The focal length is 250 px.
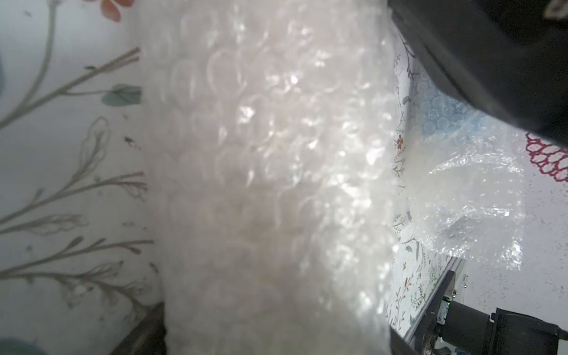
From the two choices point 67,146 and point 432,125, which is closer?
point 67,146

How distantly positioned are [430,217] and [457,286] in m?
0.453

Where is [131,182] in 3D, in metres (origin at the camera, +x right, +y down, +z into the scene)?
(-0.049, 0.001, 0.077)

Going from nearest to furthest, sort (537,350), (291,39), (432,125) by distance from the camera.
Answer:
(291,39)
(432,125)
(537,350)

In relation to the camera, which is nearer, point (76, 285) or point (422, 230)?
point (76, 285)

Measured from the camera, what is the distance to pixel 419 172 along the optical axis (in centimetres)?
24.7

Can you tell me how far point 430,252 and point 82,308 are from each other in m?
0.419

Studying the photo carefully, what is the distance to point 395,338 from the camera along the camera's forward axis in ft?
0.248

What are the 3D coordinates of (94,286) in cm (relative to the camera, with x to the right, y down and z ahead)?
(-5.8, 3.1, 7.4)

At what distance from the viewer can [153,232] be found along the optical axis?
8.4cm

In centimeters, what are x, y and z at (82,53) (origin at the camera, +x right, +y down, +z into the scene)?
(-5.6, -3.2, 6.6)

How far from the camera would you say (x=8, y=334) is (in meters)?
0.061

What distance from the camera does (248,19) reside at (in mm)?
58

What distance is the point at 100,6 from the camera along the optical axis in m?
0.068

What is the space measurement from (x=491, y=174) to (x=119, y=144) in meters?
0.265

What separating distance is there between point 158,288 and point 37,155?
54 mm

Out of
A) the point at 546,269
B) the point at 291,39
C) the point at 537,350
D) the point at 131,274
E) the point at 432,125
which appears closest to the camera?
the point at 291,39

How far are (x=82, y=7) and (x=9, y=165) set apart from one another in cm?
4.3

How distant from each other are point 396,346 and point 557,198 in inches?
28.21

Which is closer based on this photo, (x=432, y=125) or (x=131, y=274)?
(x=131, y=274)

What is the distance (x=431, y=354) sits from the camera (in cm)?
40.3

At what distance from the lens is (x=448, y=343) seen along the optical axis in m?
0.419

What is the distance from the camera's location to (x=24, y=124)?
59 millimetres
